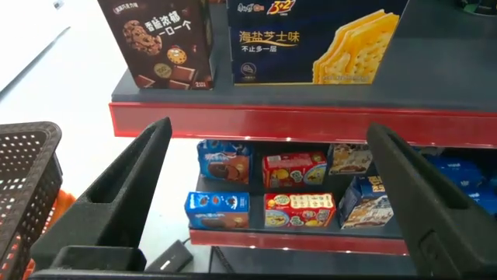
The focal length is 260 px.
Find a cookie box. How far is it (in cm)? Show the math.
Position in the image: (303, 209)
Edges: (265, 210), (335, 210)
Size in the image = 335 - 265 = 70 px
Physical size ≈ 14.4 cm
Depth = focal length * physical size / size in the image = 260 * 14.4 / 70 = 53.5 cm
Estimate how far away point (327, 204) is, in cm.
52.4
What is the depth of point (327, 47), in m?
0.25
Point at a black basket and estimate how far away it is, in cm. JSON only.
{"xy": [26, 221], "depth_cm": 29.9}
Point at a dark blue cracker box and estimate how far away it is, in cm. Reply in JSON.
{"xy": [365, 208], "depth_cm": 50.3}
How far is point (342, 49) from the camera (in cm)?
25.6
